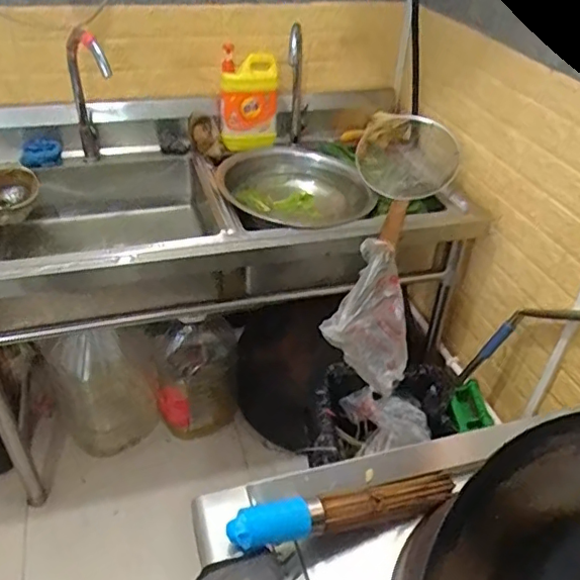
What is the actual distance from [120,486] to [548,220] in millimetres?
1198

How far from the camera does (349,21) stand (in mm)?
1404

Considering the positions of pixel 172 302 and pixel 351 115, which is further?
pixel 351 115

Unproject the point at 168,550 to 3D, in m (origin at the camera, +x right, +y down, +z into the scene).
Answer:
(-0.278, 0.594, 1.315)

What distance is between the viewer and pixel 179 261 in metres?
1.107

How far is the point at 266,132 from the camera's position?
1.407 meters

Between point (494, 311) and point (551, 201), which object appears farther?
point (494, 311)

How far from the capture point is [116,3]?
1151 mm

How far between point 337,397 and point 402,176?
52.4 cm

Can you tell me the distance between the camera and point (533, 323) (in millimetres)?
1215

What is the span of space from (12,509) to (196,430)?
1.587 ft

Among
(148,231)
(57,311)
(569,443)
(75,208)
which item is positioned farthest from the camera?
(148,231)

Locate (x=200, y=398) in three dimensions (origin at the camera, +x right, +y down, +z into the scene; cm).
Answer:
(-23.8, 28.9, 153.2)

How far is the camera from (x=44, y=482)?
1.455 metres

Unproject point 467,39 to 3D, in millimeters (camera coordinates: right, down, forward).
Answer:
(399, -562, 1303)

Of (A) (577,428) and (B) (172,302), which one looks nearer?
(A) (577,428)

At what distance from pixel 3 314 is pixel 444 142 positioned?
1039 millimetres

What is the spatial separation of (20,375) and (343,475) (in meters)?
0.975

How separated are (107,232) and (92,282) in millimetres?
287

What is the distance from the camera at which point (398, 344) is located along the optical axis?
1.058m

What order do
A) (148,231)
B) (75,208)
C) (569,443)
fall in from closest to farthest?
(569,443) < (75,208) < (148,231)

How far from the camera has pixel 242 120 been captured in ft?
4.501

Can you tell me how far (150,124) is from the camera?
1409mm
